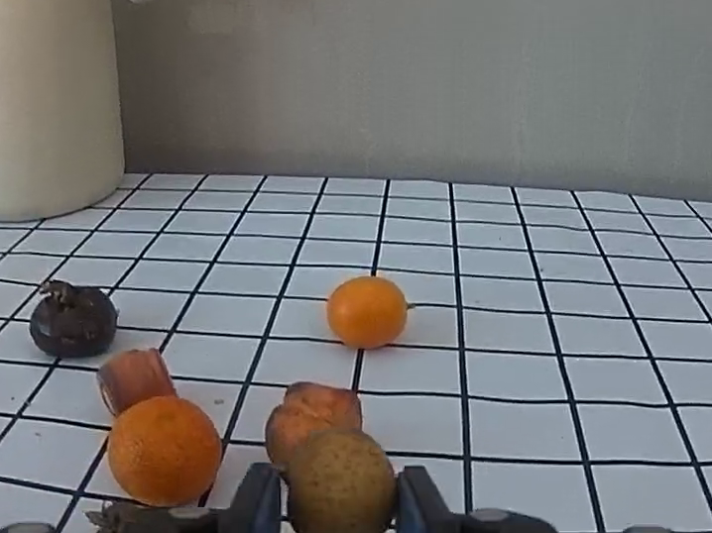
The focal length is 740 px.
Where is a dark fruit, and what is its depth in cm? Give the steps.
Pixel: (72, 319)
Edges: (65, 361), (80, 286)
Size in pixels = sqrt((80 - 65)^2 + (361 - 286)^2) = 76 px
True size ≈ 3.6 cm
Depth = focal length * true size / size in pixels = 740 * 3.6 / 76 = 35.1 cm
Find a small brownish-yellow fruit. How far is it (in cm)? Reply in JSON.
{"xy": [341, 488], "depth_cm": 12.8}
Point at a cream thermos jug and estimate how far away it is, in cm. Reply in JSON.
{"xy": [31, 33], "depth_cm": 43.2}
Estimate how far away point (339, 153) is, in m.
0.579
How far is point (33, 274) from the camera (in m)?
0.416
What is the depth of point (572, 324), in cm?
36.6
